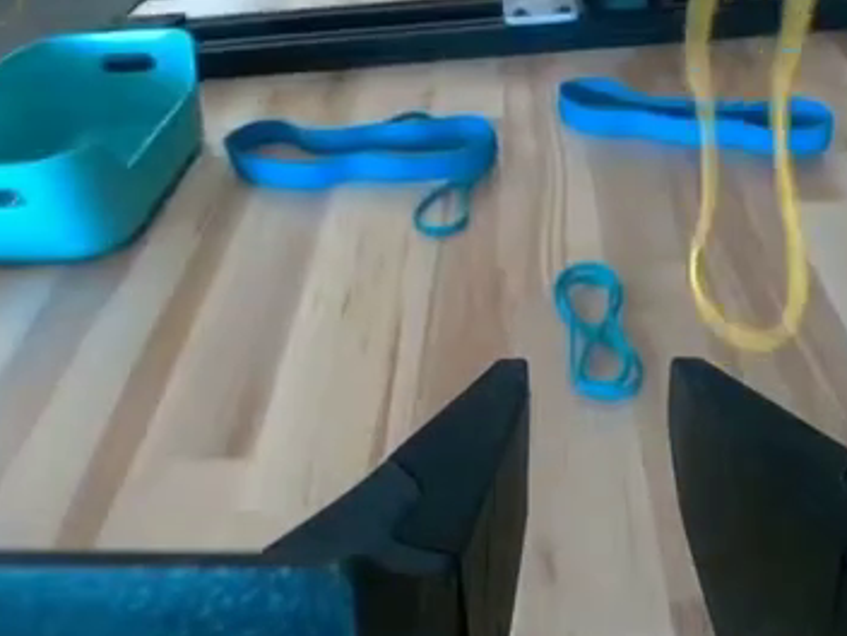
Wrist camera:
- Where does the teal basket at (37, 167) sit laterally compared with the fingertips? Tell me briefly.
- 22.4 cm left or so.
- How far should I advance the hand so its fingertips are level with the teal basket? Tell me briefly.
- 22.6 cm in the pointing direction.
